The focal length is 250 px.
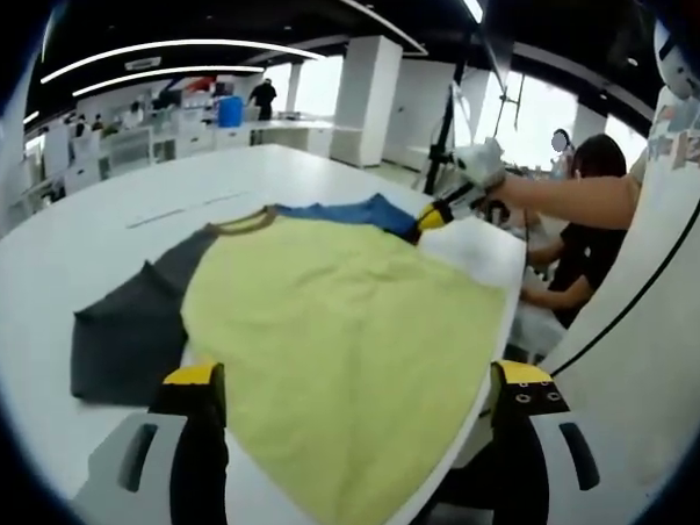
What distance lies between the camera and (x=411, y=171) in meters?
4.649

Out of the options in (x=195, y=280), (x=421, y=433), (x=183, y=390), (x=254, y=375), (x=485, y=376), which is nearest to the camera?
(x=183, y=390)

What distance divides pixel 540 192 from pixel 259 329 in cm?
45.7

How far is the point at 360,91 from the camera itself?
3481mm

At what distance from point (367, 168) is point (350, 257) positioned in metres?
4.246

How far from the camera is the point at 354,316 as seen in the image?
261mm

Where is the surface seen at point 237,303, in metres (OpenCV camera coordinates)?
(-0.122, 0.044, 0.246)

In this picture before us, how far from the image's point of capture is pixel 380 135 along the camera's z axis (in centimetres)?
411.4

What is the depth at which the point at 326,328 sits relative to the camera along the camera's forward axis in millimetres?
242

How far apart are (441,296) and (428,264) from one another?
0.236ft

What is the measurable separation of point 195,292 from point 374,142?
14.749 feet

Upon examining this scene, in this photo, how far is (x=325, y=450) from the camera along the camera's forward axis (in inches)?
5.54

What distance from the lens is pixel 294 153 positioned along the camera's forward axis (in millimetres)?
949

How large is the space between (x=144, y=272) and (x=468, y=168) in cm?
50.1

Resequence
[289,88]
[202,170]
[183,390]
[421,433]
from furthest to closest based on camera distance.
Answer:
1. [289,88]
2. [202,170]
3. [421,433]
4. [183,390]

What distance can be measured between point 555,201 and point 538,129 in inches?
163.91

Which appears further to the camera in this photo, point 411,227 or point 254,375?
point 411,227

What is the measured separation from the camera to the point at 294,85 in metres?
4.864

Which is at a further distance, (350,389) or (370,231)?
(370,231)

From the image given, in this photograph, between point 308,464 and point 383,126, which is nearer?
point 308,464

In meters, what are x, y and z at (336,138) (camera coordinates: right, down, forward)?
(-0.260, -2.208, 4.020)

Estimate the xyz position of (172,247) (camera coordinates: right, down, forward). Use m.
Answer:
(-0.269, -0.022, 0.302)

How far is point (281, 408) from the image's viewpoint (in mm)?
164
